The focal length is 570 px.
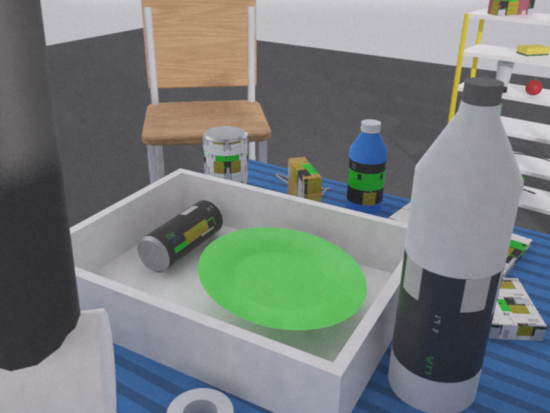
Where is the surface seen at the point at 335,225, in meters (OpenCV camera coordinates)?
(0.083, 0.026, 0.776)

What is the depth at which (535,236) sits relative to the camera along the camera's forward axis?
863 millimetres

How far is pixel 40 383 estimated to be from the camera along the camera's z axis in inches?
14.92

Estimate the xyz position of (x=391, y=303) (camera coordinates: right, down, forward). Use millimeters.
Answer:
(123, 102, 598)

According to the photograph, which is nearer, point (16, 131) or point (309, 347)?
point (16, 131)

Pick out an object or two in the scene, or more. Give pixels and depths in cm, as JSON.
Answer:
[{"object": "bottle", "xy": [366, 169], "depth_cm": 89.0}, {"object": "plate", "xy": [282, 278], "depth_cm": 67.5}, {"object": "can", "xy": [226, 153], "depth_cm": 91.9}]

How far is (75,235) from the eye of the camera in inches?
27.86

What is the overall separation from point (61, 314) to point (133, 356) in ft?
0.787

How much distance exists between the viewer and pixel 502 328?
639 millimetres

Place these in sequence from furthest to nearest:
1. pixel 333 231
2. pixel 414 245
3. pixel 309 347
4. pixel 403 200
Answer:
1. pixel 403 200
2. pixel 333 231
3. pixel 309 347
4. pixel 414 245

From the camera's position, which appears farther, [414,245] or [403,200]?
[403,200]

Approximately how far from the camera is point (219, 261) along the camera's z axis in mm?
676

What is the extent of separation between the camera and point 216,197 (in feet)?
2.829

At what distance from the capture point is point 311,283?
675 mm

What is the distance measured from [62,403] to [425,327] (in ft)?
1.010

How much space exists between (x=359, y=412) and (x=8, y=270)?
0.350 m

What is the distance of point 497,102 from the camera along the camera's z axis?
442 millimetres

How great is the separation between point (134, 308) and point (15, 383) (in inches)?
8.48
